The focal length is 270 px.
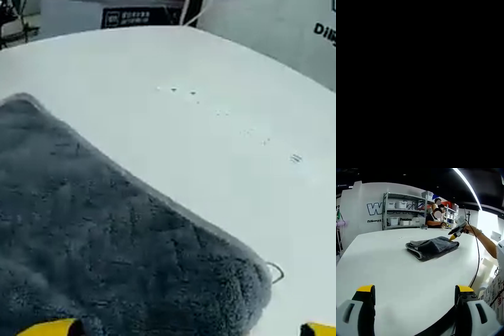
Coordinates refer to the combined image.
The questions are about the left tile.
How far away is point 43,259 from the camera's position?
15.2 centimetres

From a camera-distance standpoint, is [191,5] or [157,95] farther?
[191,5]

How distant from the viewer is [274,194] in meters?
0.290

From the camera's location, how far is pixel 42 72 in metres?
0.455

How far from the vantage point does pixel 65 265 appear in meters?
0.153

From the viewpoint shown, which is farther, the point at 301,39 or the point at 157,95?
the point at 301,39

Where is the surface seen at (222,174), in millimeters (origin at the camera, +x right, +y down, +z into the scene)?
(62, 7, 300)

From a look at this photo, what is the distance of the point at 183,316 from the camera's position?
133 mm

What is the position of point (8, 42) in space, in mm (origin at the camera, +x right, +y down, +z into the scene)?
(-2480, -1999, 3264)

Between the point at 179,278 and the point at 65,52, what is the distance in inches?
23.26

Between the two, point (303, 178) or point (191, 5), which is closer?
point (303, 178)

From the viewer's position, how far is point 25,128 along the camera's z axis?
24.4cm

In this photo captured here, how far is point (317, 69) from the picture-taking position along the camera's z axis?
6.663ft

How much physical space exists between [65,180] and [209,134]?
21.7 cm

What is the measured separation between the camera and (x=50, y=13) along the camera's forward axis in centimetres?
218.7

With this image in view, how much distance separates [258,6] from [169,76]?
2.170 meters

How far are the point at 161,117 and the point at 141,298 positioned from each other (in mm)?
275
